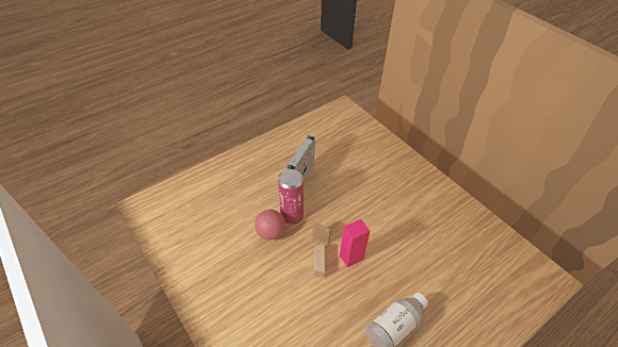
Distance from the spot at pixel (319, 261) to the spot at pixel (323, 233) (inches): 2.6 inches
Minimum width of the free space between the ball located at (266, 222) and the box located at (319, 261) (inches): 2.9 inches
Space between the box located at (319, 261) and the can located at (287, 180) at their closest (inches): 3.2 inches
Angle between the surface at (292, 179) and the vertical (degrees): 89 deg
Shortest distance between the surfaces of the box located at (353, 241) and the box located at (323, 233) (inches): 1.5 inches
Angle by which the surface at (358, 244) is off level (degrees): 90 deg
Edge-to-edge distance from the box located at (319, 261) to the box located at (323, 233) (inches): 0.8 inches
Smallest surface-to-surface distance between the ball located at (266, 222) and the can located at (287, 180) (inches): 0.3 inches
